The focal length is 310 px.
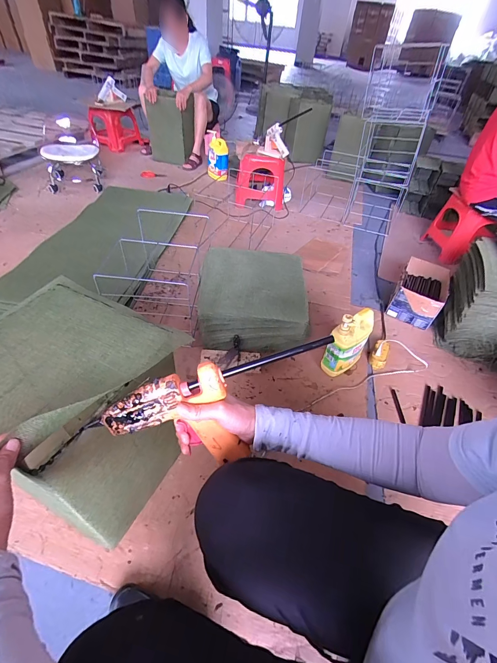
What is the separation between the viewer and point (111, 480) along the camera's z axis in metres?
0.53

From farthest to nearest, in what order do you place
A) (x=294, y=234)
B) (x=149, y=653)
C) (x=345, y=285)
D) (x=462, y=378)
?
(x=294, y=234)
(x=345, y=285)
(x=462, y=378)
(x=149, y=653)

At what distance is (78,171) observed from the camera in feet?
6.02

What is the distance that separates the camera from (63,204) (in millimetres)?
1719

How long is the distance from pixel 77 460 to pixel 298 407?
0.65m

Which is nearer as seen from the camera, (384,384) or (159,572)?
(159,572)

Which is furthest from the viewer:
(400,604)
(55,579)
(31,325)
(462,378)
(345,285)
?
(345,285)

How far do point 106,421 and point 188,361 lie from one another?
0.62 meters

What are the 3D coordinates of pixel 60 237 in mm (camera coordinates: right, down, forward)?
(-840, -419, 1384)

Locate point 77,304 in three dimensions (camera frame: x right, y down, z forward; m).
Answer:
(-0.312, -0.049, 0.566)

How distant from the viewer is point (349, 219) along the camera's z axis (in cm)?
186.6

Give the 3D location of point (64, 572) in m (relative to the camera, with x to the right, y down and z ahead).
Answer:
(-0.369, 0.484, 0.624)

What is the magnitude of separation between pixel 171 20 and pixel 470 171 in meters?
2.08

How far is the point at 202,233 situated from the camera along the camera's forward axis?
5.166 feet

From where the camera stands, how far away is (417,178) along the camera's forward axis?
77.19 inches

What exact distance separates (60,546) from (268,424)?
58.8 cm

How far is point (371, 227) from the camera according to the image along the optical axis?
1844 millimetres

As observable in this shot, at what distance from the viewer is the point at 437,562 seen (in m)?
0.28

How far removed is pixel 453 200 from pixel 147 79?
1.97m

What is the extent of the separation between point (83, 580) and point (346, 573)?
0.59 metres

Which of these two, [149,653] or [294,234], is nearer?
[149,653]

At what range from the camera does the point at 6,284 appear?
1.12 metres

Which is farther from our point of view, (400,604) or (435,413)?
(435,413)
